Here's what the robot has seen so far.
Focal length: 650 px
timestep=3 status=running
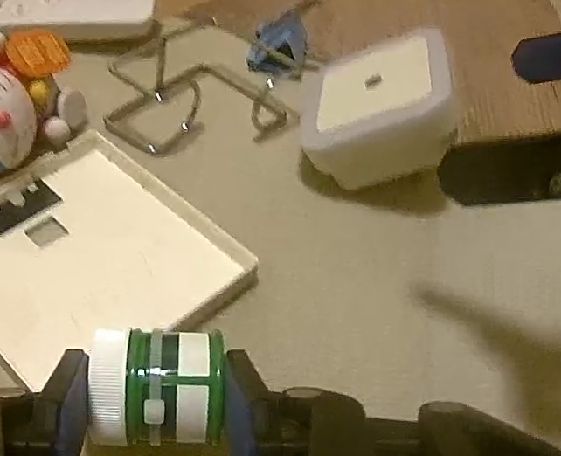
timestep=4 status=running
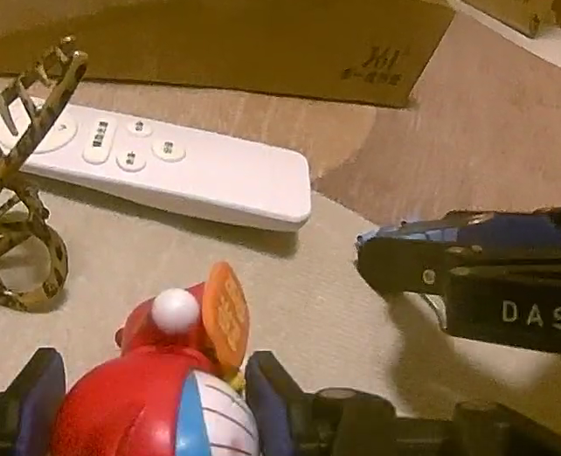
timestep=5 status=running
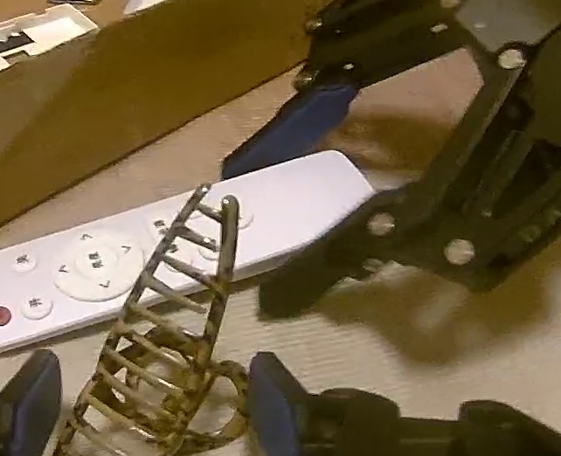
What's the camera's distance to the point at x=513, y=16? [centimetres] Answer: 19.0 cm
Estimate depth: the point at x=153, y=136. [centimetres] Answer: 26.2 cm
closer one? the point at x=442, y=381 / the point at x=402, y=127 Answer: the point at x=442, y=381
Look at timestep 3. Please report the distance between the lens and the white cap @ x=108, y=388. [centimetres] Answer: 13.1 cm
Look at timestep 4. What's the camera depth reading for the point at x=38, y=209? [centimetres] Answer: 17.9 cm
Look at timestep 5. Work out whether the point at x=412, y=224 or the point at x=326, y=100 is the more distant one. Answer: the point at x=326, y=100
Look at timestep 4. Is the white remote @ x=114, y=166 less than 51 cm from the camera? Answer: yep
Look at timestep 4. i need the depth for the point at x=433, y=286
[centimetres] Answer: 21.4 cm
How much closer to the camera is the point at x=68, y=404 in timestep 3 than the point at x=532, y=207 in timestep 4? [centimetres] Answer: 22.9 cm
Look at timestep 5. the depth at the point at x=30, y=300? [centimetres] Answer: 19.1 cm
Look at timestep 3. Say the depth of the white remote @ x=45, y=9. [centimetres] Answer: 28.8 cm
